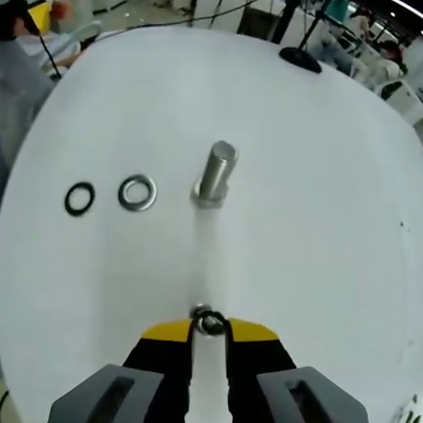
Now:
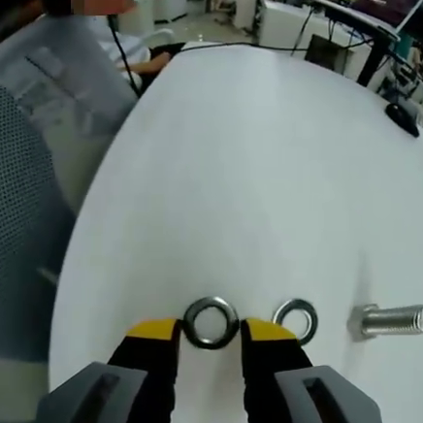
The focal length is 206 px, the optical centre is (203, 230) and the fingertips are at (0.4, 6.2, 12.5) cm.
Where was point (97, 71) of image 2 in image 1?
[28, 74]
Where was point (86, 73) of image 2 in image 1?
[21, 77]
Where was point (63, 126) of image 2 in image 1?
[5, 121]
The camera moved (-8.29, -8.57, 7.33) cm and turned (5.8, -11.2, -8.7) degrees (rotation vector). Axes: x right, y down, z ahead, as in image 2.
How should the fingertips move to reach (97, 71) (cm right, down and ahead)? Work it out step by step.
Same point in image 1: (28, 74)
Lens distortion: too large to triangulate
Depth by eye: about 14.9 cm
Right of the camera: about -11.3 cm
Down from the camera: about -17.0 cm
From the fingertips = (right, down, depth) - fingertips = (-11.3, -17.0, 14.9) - (0.4, 6.2, 12.5) = (-11.7, -23.2, 2.4) cm
Between the fingers? no
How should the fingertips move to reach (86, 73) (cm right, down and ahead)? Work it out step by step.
Same point in image 1: (21, 77)
Lens distortion: too large to triangulate
Depth by eye: about 14.4 cm
Right of the camera: about -12.3 cm
Down from the camera: about -16.7 cm
From the fingertips = (right, down, depth) - fingertips = (-12.3, -16.7, 14.4) - (0.4, 6.2, 12.5) = (-12.7, -22.9, 1.9) cm
Between the fingers? no
